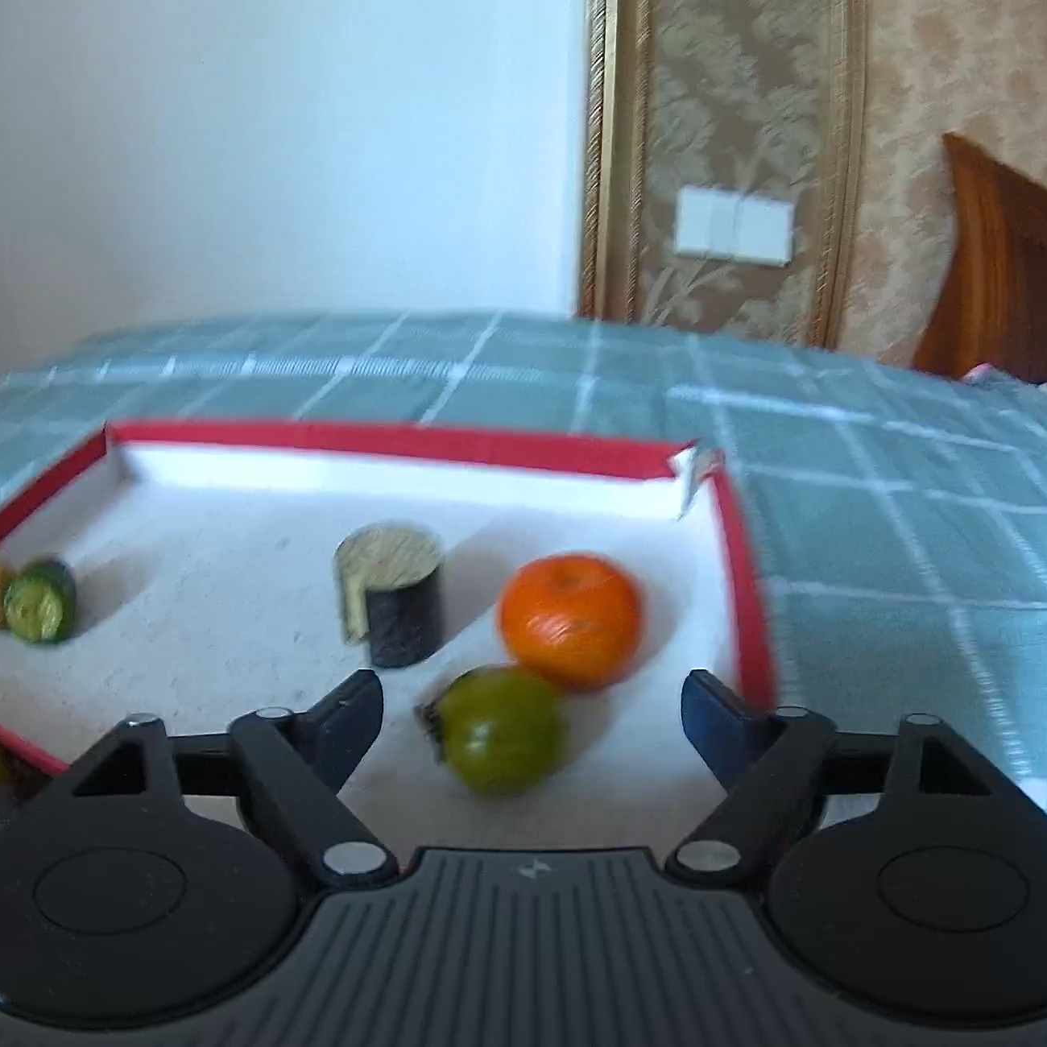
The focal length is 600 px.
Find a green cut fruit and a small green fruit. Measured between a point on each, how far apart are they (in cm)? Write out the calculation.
Green cut fruit: pixel (44, 594), depth ≈ 17.0 cm
Small green fruit: pixel (496, 725), depth ≈ 13.9 cm
Offset across the image ≈ 17.6 cm
Depth offset = 17.0 - 13.9 = 3.1 cm
Straight-line distance = √(offset across the image² + depth offset²) = √(17.6² + 3.1²) = 17.9 cm
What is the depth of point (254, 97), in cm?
58.2
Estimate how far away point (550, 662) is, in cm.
16.9
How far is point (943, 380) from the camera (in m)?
0.50
